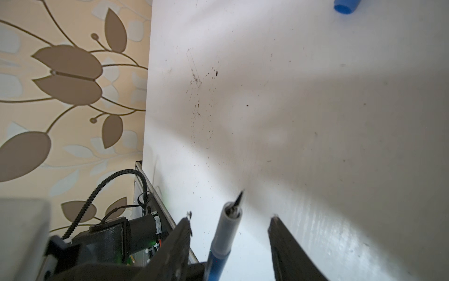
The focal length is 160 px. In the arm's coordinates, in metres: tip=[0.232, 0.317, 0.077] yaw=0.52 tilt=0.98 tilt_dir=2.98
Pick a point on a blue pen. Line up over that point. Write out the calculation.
Blue pen: pixel (231, 212)
Going straight down, the gripper lands at: (286, 201)
Error right in the picture ≈ 0.017 m, after correcting for the viewing angle (in raw pixels, the point is left of the landing spot)
Error up in the picture ≈ 0.015 m, after correcting for the viewing angle (in raw pixels, the point is below the landing spot)
Picture right, in the arm's axes = (cos(yaw), sin(yaw)) = (cos(0.52), sin(0.52)) = (0.868, 0.497)
Picture up, in the arm's axes = (-sin(yaw), cos(yaw)) = (-0.497, 0.868)
Move = error right × picture right + error up × picture up = 0.017 × (0.868, 0.497) + 0.015 × (-0.497, 0.868) = (0.007, 0.021) m
New position = tip + move = (0.232, 0.317) + (0.007, 0.021) = (0.239, 0.338) m
Length of the move = √(0.007² + 0.021²) = 0.022 m
Lined up before moving (within 0.02 m)? 0.022 ≥ 0.02, so no
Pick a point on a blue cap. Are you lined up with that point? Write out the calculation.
Blue cap: pixel (345, 10)
Going straight down, the gripper lands at: (286, 201)
Error right in the picture ≈ 0.052 m
Error up in the picture ≈ 0.131 m
Picture right, in the arm's axes = (cos(yaw), sin(yaw)) = (cos(0.52), sin(0.52)) = (0.868, 0.497)
Picture up, in the arm's axes = (-sin(yaw), cos(yaw)) = (-0.497, 0.868)
Move = error right × picture right + error up × picture up = 0.052 × (0.868, 0.497) + 0.131 × (-0.497, 0.868) = (-0.020, 0.140) m
New position = tip + move = (0.232, 0.317) + (-0.020, 0.140) = (0.212, 0.457) m
Length of the move = √((-0.020)² + 0.140²) = 0.141 m
Lined up (within 0.02 m)? 0.141 ≥ 0.02, so no
